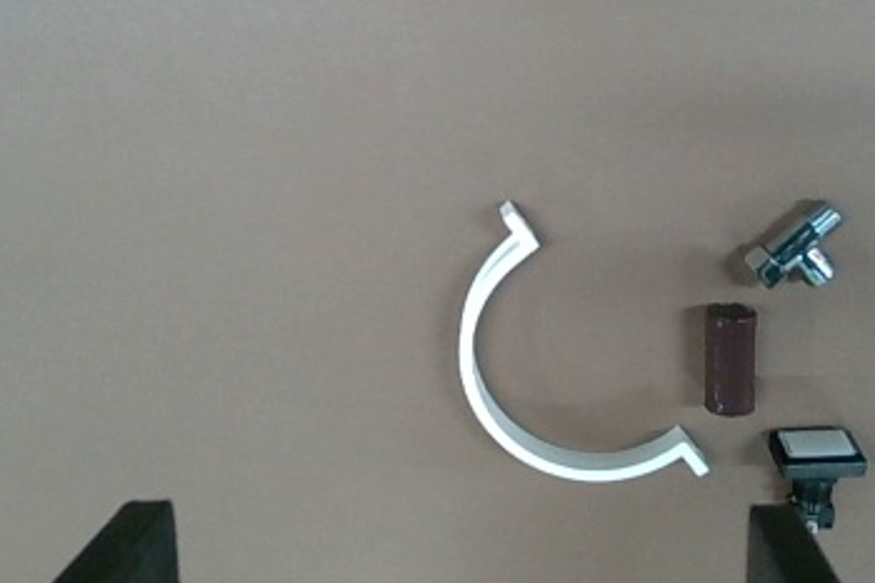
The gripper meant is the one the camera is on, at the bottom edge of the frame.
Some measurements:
Give the straight-line distance between the brown cylinder and the tool tip.
=> 0.411 meters
What is the depth gap between the gripper fingertips and the white curved clip, along the approach direction only?
=> 0.402 meters
How far across, left or right, is the white curved clip from the jaws?
=> 0.099 meters right
